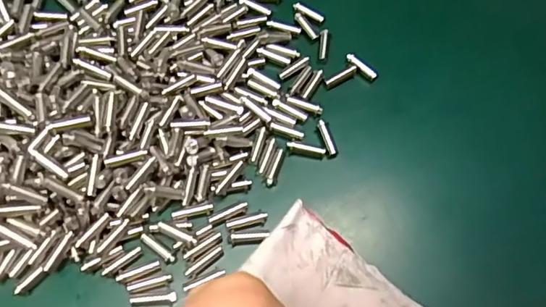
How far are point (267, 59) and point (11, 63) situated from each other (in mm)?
139

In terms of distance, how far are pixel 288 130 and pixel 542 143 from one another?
26.7 centimetres

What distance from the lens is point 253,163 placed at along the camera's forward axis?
0.875 ft

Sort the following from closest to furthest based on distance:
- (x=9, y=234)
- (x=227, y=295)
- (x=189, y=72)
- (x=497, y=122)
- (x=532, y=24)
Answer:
(x=227, y=295) → (x=9, y=234) → (x=189, y=72) → (x=532, y=24) → (x=497, y=122)

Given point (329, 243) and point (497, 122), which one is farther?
point (497, 122)

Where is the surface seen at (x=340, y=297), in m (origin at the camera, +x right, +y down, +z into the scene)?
(0.032, 0.069, 0.239)

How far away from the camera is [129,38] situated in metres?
0.289

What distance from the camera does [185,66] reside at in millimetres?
275

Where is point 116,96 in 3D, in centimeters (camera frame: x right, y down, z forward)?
(-8.3, -3.0, 26.8)

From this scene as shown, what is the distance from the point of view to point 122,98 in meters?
0.269

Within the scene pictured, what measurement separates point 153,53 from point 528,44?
27.7 cm

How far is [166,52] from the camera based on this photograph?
28.7cm

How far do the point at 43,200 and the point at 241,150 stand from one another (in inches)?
3.87

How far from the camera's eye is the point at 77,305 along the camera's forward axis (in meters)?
0.241

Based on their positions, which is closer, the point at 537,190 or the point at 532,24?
the point at 532,24

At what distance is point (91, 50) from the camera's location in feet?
0.907

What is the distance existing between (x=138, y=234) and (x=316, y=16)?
16.2 centimetres

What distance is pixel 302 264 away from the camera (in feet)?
0.810

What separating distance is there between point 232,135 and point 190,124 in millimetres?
23

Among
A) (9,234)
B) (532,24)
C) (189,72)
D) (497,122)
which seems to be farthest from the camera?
(497,122)

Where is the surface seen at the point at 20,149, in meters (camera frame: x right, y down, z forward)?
(-0.120, -0.002, 0.239)

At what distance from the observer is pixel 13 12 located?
29.1cm
